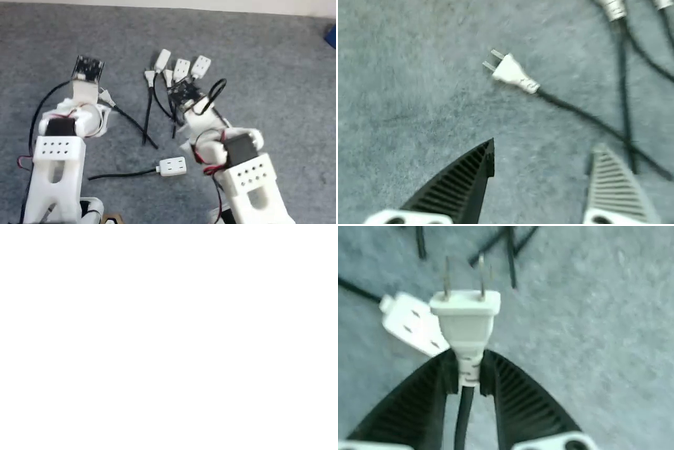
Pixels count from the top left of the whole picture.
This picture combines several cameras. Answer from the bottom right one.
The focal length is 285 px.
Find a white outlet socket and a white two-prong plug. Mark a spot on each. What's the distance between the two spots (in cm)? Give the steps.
White outlet socket: at (410, 322), depth ~ 20.5 cm
White two-prong plug: at (465, 316), depth ~ 10.9 cm
Difference across the image ~ 4.9 cm
Depth difference = 20.5 - 10.9 = 9.6 cm
Total distance = sqrt(difference across the image**2 + depth difference**2) = sqrt(4.9**2 + 9.6**2) = 10.8 cm
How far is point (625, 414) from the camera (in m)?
0.243
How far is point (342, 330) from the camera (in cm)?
21.5
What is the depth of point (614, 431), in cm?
24.3
